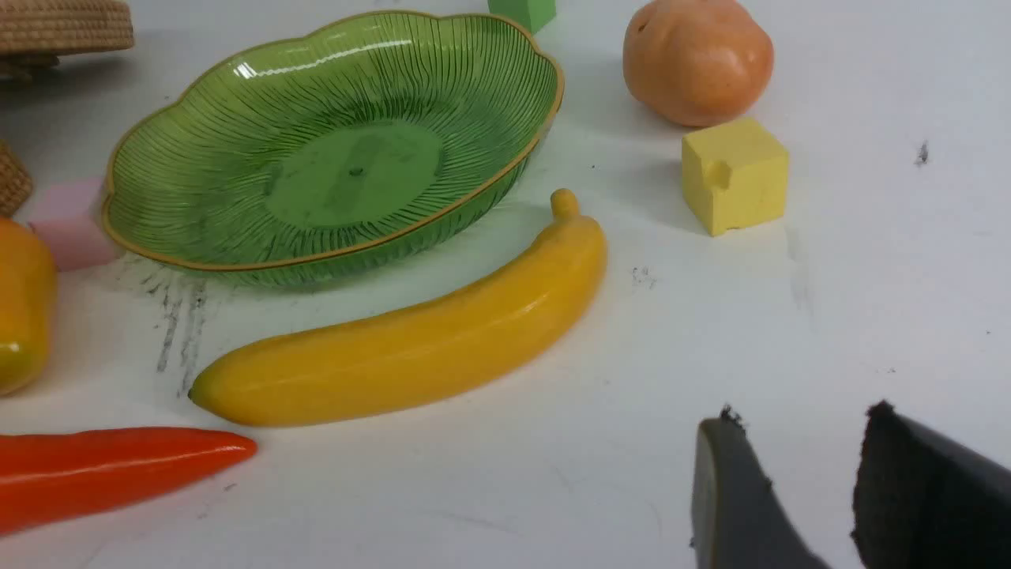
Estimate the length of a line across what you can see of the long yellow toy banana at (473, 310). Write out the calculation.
Physical span: about 16.3 cm
Opposite edges: (243, 424), (607, 245)
Span in pixels = sqrt((607 - 243)^2 + (424 - 245)^2) = 406 px
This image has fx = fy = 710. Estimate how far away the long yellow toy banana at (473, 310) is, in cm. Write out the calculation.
Distance = focal length * physical span / span in pixels = 710 * 16.3 / 406 = 28.5 cm
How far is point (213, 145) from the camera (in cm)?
43.4
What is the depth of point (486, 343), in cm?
26.7
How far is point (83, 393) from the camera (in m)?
0.324
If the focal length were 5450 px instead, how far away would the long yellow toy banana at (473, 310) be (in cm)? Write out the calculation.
Distance = focal length * physical span / span in pixels = 5450 * 16.3 / 406 = 218.8 cm
